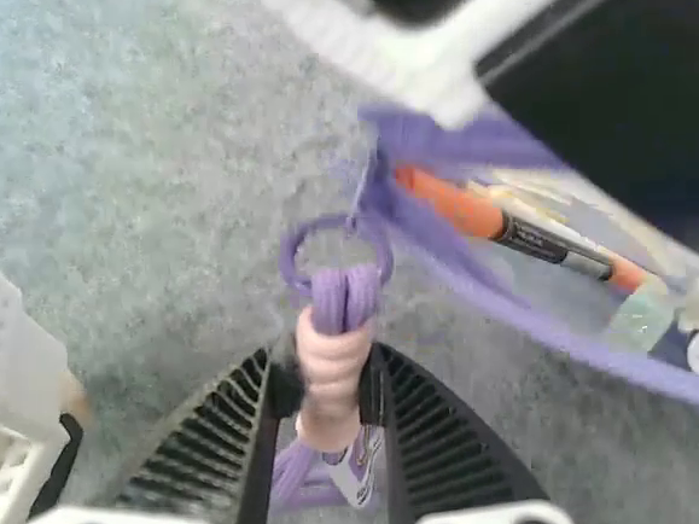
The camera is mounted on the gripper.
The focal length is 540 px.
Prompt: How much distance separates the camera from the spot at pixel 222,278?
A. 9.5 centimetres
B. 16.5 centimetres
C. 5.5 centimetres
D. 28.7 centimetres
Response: D

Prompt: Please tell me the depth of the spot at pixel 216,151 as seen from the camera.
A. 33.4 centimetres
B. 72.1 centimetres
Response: A

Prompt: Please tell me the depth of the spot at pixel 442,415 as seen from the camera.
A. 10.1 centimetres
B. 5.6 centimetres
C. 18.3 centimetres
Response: A

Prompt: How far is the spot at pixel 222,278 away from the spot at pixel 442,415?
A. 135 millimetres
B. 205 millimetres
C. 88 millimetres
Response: B

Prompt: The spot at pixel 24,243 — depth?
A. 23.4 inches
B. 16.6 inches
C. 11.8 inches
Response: C

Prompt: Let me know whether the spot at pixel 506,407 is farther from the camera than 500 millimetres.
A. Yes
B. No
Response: B

